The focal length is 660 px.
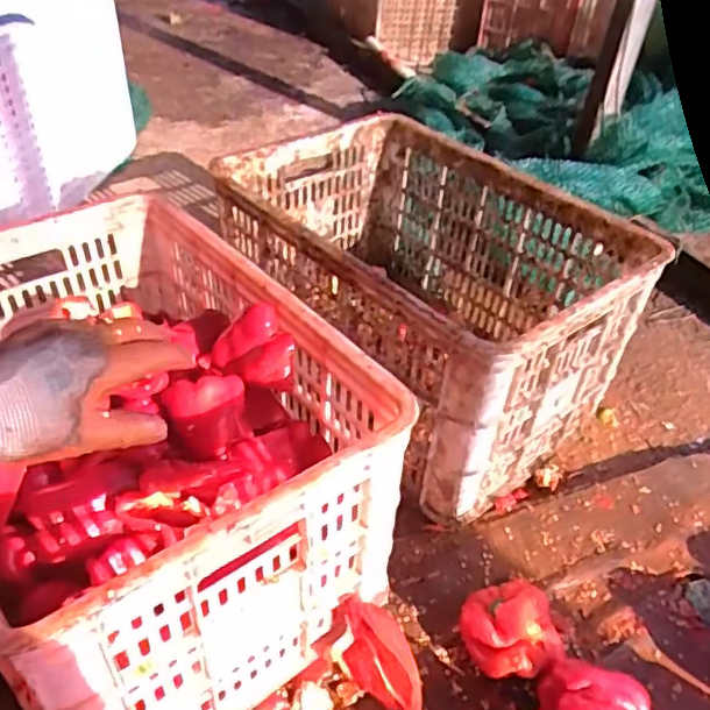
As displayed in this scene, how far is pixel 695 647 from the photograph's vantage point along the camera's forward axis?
0.712 metres

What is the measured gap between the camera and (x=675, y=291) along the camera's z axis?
3.948ft

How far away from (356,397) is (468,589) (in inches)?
11.27

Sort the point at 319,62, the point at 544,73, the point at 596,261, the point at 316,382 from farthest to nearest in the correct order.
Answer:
the point at 319,62
the point at 544,73
the point at 596,261
the point at 316,382

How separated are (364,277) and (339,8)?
178.6 cm

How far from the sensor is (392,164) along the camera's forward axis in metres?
1.077

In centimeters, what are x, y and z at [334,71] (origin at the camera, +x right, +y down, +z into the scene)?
(-5.9, -82.3, 191.9)

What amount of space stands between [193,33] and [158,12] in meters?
0.177

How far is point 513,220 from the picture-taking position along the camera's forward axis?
0.955 metres

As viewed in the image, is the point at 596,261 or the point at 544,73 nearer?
the point at 596,261

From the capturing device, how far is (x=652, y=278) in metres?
0.786

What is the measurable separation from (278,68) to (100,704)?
1.896 metres

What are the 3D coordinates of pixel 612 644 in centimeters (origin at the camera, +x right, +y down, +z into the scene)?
(27.6, 31.0, 70.8)

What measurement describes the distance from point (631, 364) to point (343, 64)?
4.189ft

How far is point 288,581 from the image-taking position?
0.560 meters

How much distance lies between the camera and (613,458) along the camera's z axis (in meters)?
0.929

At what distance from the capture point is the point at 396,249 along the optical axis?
1160 millimetres

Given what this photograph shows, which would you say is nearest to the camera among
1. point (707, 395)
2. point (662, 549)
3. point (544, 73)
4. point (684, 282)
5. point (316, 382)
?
point (316, 382)

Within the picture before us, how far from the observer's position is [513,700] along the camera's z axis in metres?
0.663

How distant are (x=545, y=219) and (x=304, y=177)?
0.362 meters

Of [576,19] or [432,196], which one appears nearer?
[432,196]

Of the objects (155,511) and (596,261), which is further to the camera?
(596,261)

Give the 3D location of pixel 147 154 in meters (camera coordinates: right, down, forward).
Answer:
(-0.470, -0.455, 1.496)
